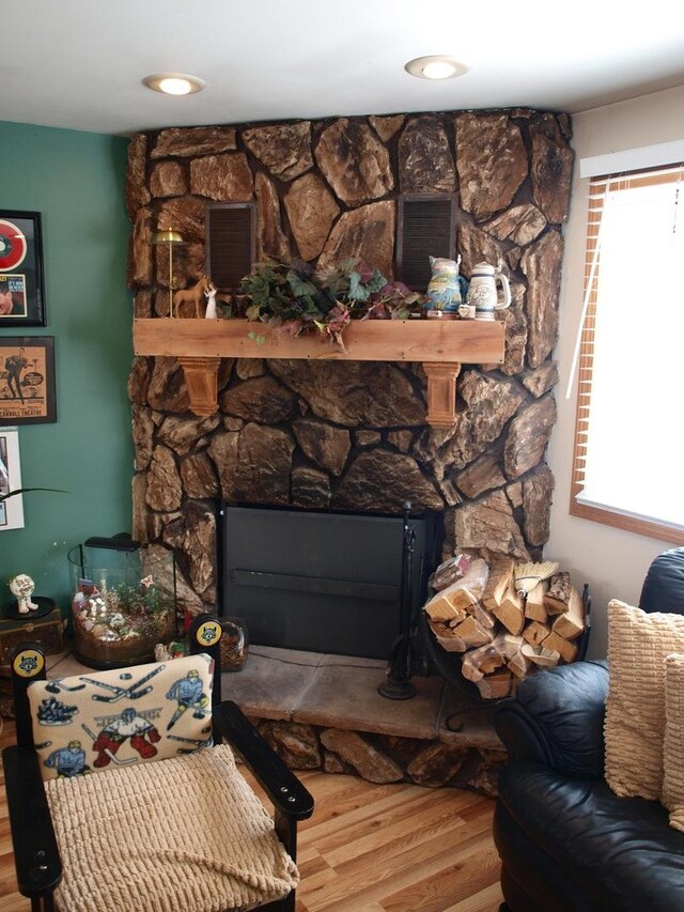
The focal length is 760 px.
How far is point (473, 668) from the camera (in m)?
2.562
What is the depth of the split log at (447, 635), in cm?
259.9
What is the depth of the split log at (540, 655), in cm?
255.5
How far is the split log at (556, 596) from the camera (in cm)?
261.7
